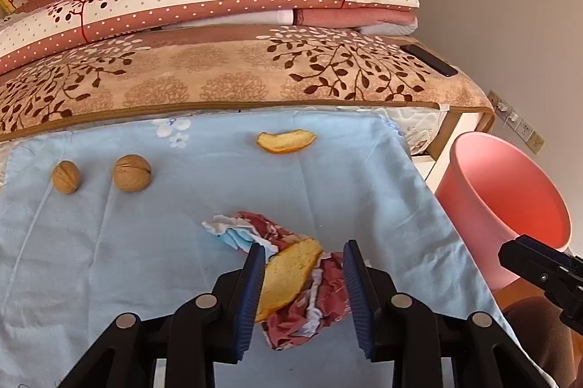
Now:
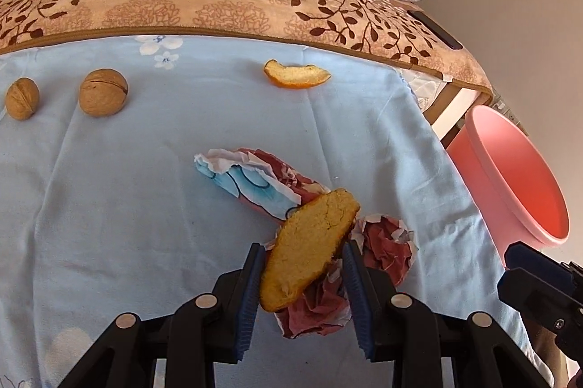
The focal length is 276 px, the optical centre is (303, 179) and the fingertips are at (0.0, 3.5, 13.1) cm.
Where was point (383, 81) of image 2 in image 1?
[368, 130]
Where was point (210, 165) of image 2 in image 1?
[213, 228]
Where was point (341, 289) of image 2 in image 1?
[308, 309]
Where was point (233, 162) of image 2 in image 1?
[228, 225]
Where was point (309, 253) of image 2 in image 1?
[285, 287]
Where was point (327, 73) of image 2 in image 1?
[313, 134]
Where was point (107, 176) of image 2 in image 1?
[141, 237]
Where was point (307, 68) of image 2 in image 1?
[295, 133]
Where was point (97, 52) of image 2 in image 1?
[122, 136]
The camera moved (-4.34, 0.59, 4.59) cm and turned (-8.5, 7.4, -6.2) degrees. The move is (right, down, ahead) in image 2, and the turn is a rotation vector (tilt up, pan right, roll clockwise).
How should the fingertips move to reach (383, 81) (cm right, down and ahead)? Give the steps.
Same point in image 1: (368, 130)
Lens distortion: too large to triangulate
Estimated depth ≈ 29.4 cm
Right of the camera ≈ 9.2 cm
Down from the camera ≈ -11.3 cm
Offset = (right, down, depth) - fingertips = (9.2, -11.3, 29.4) - (0.0, 3.5, 13.1) = (9.2, -14.8, 16.3) cm
Would closing now pinch that exact spot? no
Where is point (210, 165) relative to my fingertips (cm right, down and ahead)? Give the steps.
Same point in image 1: (213, 228)
Lens distortion: small
Without the rotation = (213, 228) rotated by (8.5, -7.4, 6.2) degrees = (170, 176)
Disparity in x = 170 - 210 = -40 px
Pixels from centre = 170 - 303 = -133 px
Depth = (focal length · move right - pixels from centre · move ahead) / disparity = (276 · (-4.34) - (-133) · 4.59) / (-40) = (-1197.84 - (-610.47)) / (-40) = -587.37 / (-40) = 14.7 cm
Right of the camera ≈ -5.2 cm
Down from the camera ≈ -0.8 cm
Offset = (right, down, depth) - fingertips = (-5.2, -0.8, 14.7) - (0.0, 3.5, 13.1) = (-5.2, -4.3, 1.6) cm
Would closing now pinch that exact spot? no
